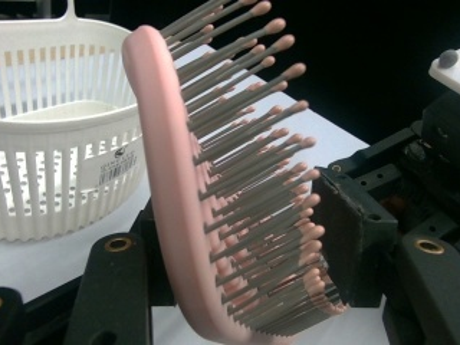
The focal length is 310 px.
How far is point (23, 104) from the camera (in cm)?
23.9
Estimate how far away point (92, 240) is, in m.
0.220
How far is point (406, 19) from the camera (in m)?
0.927
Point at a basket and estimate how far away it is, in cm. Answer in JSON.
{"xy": [33, 161], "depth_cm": 15.5}
